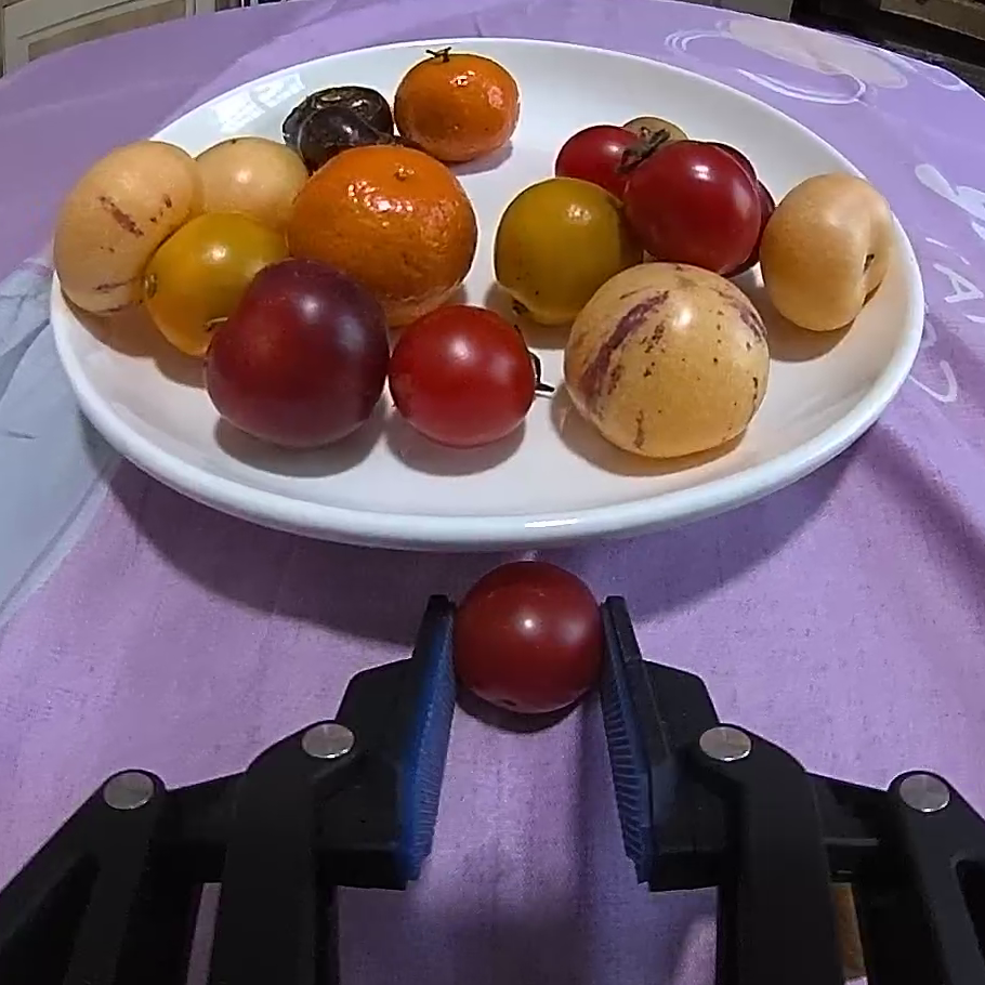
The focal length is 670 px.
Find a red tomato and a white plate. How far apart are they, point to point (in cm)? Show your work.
Red tomato: at (527, 630), depth ≈ 10.9 cm
White plate: at (552, 484), depth ≈ 14.5 cm
Offset across the image ≈ 2.3 cm
Depth offset = 14.5 - 10.9 = 3.6 cm
Total distance = sqrt(offset across the image^2 + depth offset^2) = sqrt(2.3^2 + 3.6^2) = 4.3 cm
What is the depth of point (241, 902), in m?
0.050
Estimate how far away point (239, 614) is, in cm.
13.0
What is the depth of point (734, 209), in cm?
14.3
